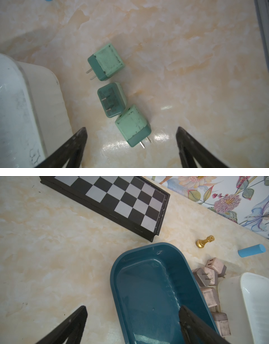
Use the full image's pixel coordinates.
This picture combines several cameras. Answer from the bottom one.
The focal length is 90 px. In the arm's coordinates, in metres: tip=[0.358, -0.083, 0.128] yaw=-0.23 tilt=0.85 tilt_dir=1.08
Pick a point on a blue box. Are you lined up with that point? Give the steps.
Blue box: at (113, 277)
Spot straight below the gripper: (118, 302)
Offset right in the picture ≈ -0.018 m
Offset up in the picture ≈ 0.039 m
Picture right, in the arm's axes = (cos(yaw), sin(yaw)) = (cos(-0.23), sin(-0.23)) = (0.974, -0.228)
Picture up, in the arm's axes = (-sin(yaw), cos(yaw)) = (0.228, 0.974)
Move = offset right × picture right + offset up × picture up = -0.018 × (0.974, -0.228) + 0.039 × (0.228, 0.974) = (-0.009, 0.042) m
Goal = tip + move = (0.358, -0.083) + (-0.009, 0.042) = (0.349, -0.041) m
Distance to move = √((-0.009)² + 0.042²) = 0.043 m
Lined up (within 0.02 m)? 0.043 ≥ 0.02, so no
